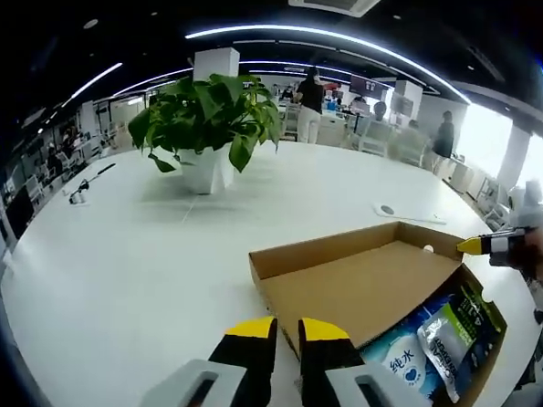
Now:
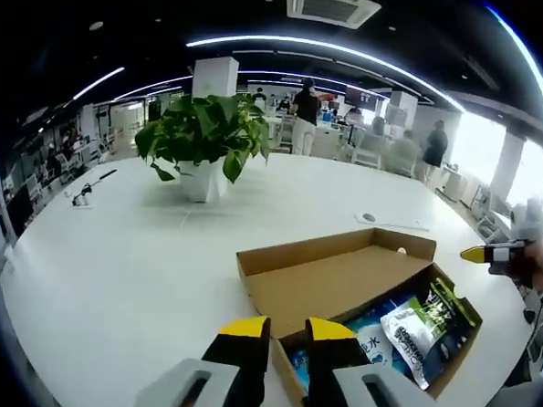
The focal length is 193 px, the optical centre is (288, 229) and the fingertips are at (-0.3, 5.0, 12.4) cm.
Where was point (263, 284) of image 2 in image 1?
[281, 287]
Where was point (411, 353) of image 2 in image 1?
[445, 366]
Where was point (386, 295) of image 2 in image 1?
[419, 302]
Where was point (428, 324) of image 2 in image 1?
[460, 332]
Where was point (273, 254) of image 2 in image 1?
[290, 253]
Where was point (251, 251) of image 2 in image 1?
[265, 251]
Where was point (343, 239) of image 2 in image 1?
[366, 235]
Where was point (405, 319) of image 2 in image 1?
[439, 329]
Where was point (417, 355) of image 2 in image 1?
[450, 367]
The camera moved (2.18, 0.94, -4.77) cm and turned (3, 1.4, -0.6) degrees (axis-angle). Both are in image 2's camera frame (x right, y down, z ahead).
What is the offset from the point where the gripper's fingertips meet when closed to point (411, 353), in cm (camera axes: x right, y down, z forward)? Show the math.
Same point in image 1: (445, 366)
Lens distortion: too large to triangulate
Depth ≈ 16.1 cm
Right of the camera ≈ 14.9 cm
Down from the camera ≈ 15.1 cm
From the fingertips = (right, down, depth) − fingertips = (14.9, 15.1, 16.1) − (-0.3, 5.0, 12.4) = (15.2, 10.1, 3.7) cm
Between the fingers? no
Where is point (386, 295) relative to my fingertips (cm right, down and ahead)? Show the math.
Same point in image 1: (419, 302)
Lens distortion: too large to triangulate
Depth ≈ 22.0 cm
Right of the camera ≈ 13.0 cm
Down from the camera ≈ 8.7 cm
From the fingertips = (right, down, depth) − fingertips = (13.0, 8.7, 22.0) − (-0.3, 5.0, 12.4) = (13.3, 3.7, 9.6) cm
Between the fingers? no
